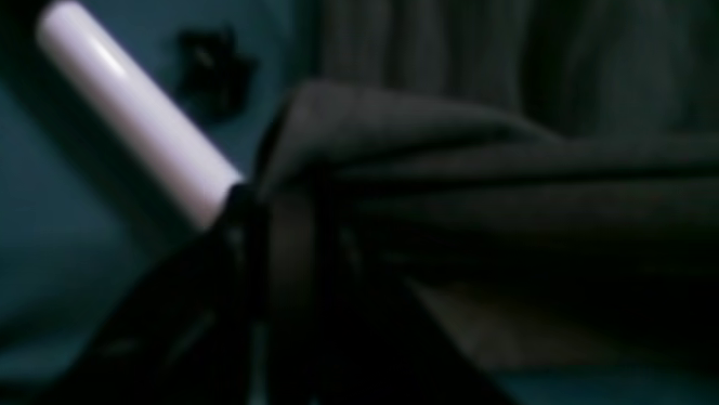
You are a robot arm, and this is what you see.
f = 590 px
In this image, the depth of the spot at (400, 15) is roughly 17.0 centimetres.
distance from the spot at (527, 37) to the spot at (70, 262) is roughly 14.2 centimetres
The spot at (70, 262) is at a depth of 16.2 centimetres.
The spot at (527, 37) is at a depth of 17.1 centimetres.
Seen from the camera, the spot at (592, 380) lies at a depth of 16.1 centimetres.
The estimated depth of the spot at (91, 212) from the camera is 16.4 centimetres.
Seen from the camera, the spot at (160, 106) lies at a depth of 15.9 centimetres.
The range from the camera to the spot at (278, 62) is 16.7 centimetres.
